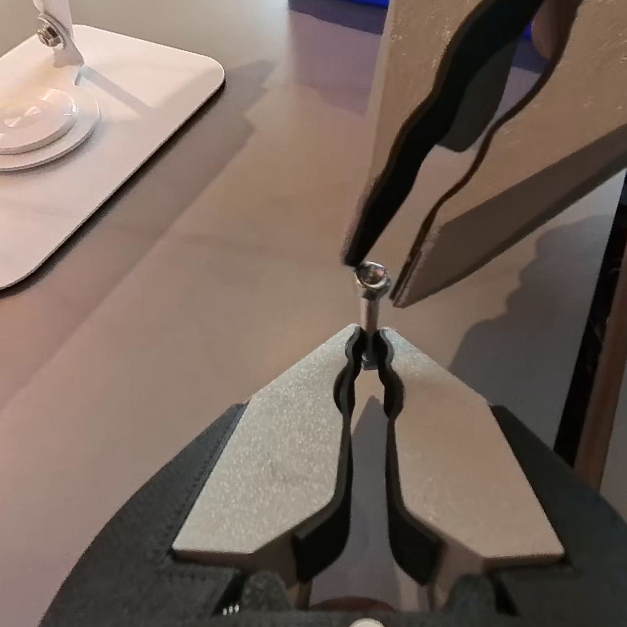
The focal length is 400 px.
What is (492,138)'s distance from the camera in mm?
85

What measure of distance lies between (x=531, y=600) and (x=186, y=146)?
29.8 centimetres

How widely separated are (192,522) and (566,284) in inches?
7.84

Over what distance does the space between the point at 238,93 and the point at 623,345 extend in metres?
0.29

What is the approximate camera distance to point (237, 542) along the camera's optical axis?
0.06 m

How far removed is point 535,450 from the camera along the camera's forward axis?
2.89 inches

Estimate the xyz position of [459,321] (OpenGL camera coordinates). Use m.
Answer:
(0.072, -0.005, -0.188)

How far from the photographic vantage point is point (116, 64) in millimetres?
342

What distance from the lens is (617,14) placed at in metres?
0.07

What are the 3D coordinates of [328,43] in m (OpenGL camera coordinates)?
(0.017, 0.201, -0.338)

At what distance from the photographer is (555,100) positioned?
79 mm

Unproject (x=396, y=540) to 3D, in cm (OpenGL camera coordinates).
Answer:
(1.6, -4.3, -6.9)

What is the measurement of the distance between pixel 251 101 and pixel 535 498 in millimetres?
309

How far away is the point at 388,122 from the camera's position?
99mm

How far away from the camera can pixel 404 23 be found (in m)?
0.10

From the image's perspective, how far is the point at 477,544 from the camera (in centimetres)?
5.7

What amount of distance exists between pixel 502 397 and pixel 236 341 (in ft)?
0.41
